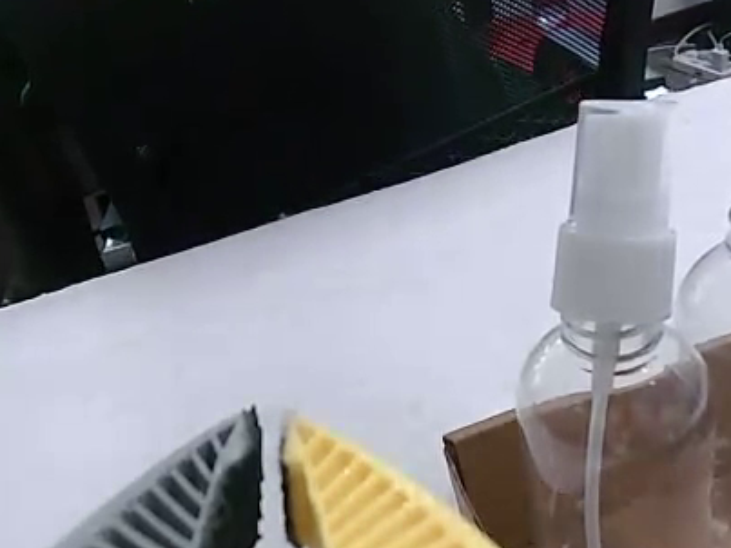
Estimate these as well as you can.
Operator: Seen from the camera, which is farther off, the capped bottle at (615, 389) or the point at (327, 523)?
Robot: capped bottle at (615, 389)
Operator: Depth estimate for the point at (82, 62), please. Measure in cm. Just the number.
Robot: 58.0
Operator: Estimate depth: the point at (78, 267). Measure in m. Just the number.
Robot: 1.767
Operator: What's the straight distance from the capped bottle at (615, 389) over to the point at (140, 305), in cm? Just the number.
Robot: 30.5
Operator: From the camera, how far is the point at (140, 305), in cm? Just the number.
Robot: 43.0
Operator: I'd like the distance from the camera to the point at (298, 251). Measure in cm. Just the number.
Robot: 43.8
